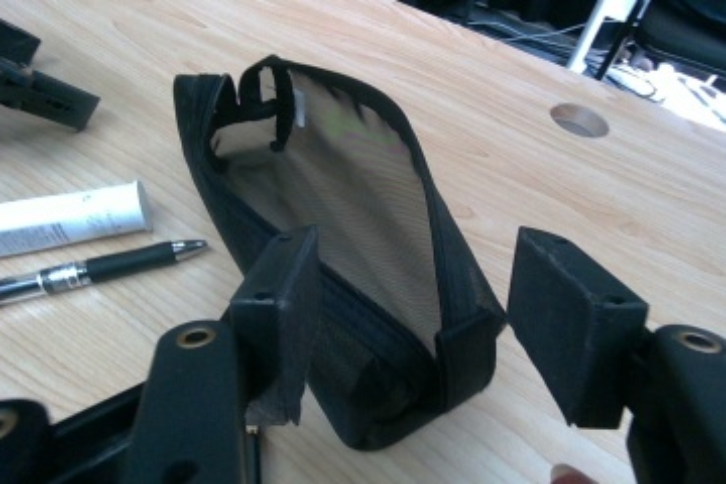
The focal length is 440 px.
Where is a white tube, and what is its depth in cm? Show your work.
Location: (15, 226)
Edges: (41, 198), (49, 246)
Apparent size = sqrt((49 - 41)**2 + (246 - 198)**2) = 49 px
Physical size ~ 2.3 cm
Distance = focal length * physical size / apparent size = 440 * 2.3 / 49 = 20.7 cm
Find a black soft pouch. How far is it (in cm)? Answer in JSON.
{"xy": [303, 154], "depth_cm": 28.6}
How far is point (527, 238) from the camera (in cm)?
9.4
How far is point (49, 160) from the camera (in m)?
0.259
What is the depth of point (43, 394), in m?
0.175
